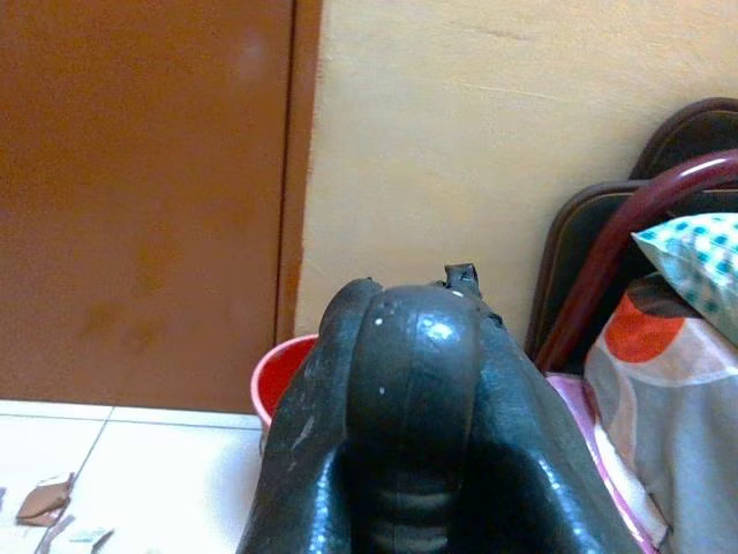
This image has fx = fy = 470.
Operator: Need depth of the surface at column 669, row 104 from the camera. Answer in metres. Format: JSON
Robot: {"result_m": 0.697}
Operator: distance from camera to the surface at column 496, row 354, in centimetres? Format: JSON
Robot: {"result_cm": 6.7}
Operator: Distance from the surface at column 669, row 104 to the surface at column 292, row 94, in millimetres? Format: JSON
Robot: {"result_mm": 561}
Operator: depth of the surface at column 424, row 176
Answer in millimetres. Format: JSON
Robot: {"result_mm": 739}
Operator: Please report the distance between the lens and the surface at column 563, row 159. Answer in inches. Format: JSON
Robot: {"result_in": 28.8}
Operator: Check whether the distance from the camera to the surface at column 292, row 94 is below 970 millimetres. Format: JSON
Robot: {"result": true}
